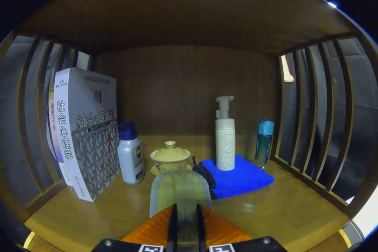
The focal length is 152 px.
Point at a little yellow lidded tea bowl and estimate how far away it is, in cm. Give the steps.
Position in the image: (170, 155)
Edges: (153, 160), (189, 153)
Span in pixels = √((189 - 153)² + (160 - 153)²) = 37 px
Physical span ≈ 7.4 cm
Distance from the camera = focal length × physical span / span in pixels = 152 × 7.4 / 37 = 30.4 cm
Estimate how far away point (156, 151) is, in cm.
32.3
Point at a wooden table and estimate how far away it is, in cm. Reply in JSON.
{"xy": [289, 210], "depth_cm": 18.4}
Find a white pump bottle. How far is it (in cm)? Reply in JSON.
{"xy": [225, 136], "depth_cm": 30.9}
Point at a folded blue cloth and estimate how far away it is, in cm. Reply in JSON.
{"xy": [242, 177], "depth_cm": 27.6}
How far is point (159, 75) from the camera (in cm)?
34.4
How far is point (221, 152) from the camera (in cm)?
32.1
